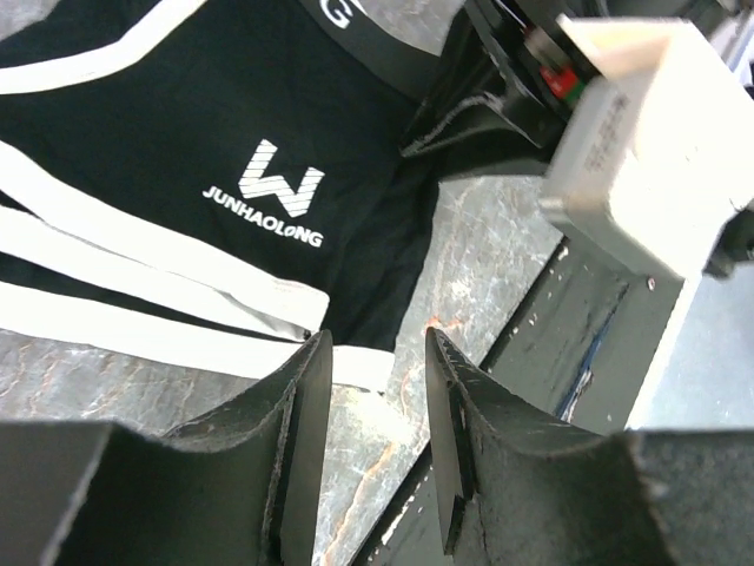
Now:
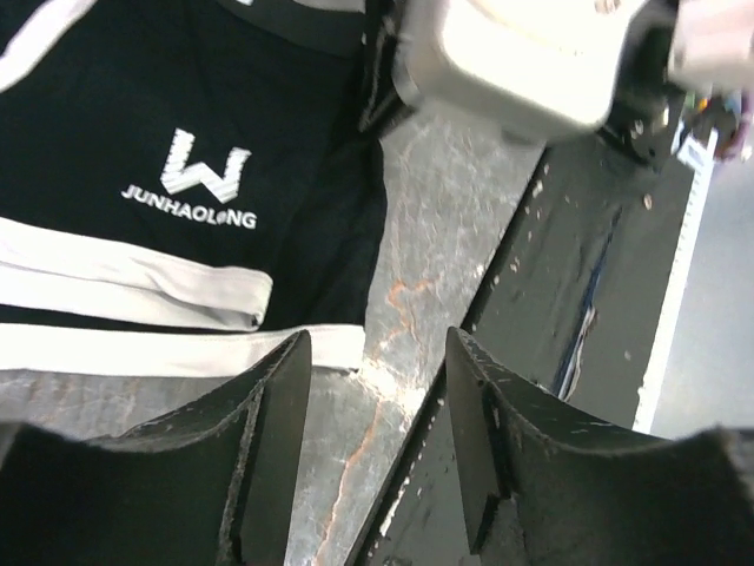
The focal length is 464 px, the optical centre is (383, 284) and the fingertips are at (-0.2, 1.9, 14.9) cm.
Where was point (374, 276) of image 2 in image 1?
[411, 308]
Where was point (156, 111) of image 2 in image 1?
[245, 117]
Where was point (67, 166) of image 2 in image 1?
[158, 157]
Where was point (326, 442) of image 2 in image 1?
[351, 453]
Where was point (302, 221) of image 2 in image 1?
[355, 245]
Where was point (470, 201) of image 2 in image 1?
[506, 253]
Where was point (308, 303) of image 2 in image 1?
[351, 324]
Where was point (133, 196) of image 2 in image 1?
[213, 196]
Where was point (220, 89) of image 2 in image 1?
[306, 106]
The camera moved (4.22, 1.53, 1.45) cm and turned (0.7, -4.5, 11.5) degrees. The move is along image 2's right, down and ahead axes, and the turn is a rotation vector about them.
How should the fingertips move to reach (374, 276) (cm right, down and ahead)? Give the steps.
In image 1: (411, 308)
Lens distortion: small
Without the rotation = (411, 308) rotated by (-0.7, 4.5, -11.5) degrees = (452, 304)
Shift in x = 452 - 374 = 78 px
Pixels from centre = 452 - 383 = 69 px
Depth = (focal length * move right - pixels from centre * move ahead) / shift = (464 * 4.22 - 69 * 1.45) / 78 = (1958.08 - 100.05) / 78 = 1858.03 / 78 = 23.8 cm
Right of the camera = (x - centre x) * depth / focal length = (374 - 383) * 23.8 / 464 = -0.5 cm
Down from the camera = (y - centre y) * depth / focal length = (276 - 284) * 23.8 / 464 = -0.4 cm
From the fingertips = (right, down, depth) - fingertips = (-0.5, -0.4, 23.8) - (-0.2, 1.9, 14.9) = (-0.3, -2.3, 8.9) cm
Between the fingers? no
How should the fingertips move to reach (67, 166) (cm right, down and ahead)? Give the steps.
In image 1: (158, 157)
Lens distortion: small
Without the rotation = (158, 157) rotated by (-0.7, 4.5, -11.5) degrees = (183, 209)
Shift in x = 183 - 67 = 116 px
Pixels from centre = 183 - 383 = -200 px
Depth = (focal length * move right - pixels from centre * move ahead) / shift = (464 * 4.22 - (-200) * 1.45) / 116 = (1958.08 - (-290)) / 116 = 2248.08 / 116 = 19.4 cm
Right of the camera ~ -13.4 cm
Down from the camera ~ -5.0 cm
From the fingertips = (right, down, depth) - fingertips = (-13.4, -5.0, 19.4) - (-0.2, 1.9, 14.9) = (-13.2, -6.9, 4.5) cm
Between the fingers? no
